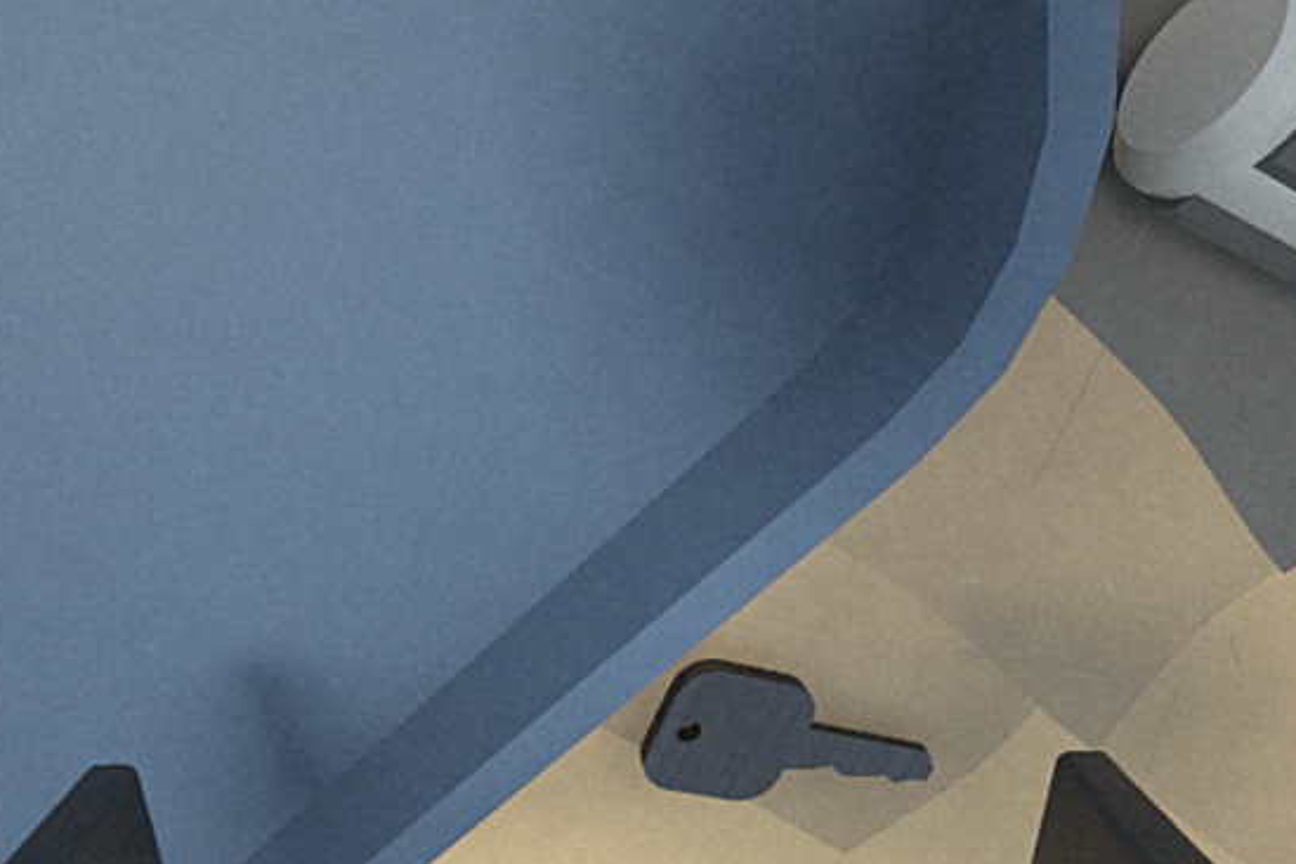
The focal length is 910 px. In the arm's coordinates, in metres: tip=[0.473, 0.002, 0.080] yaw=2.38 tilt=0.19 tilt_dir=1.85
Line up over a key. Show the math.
Key: pixel (758, 735)
Going straight down, the gripper lands at: (546, 643)
Gap right in the image ≈ 0.033 m
Gap up in the image ≈ -0.020 m
Image right, in the arm's axes = (cos(yaw), sin(yaw)) = (cos(2.38), sin(2.38)) = (-0.724, 0.690)
Image up, in the arm's axes = (-sin(yaw), cos(yaw)) = (-0.690, -0.724)
Move = gap right * image right + gap up * image up = 0.033 * (-0.724, 0.690) + (-0.020) * (-0.690, -0.724) = (-0.010, 0.037) m
Goal = tip + move = (0.473, 0.002) + (-0.010, 0.037) = (0.463, 0.039) m
Length of the move = sqrt((-0.010)^2 + 0.037^2) = 0.038 m
Lined up to begin with (within 0.02 m)? 0.038 >= 0.02, so no
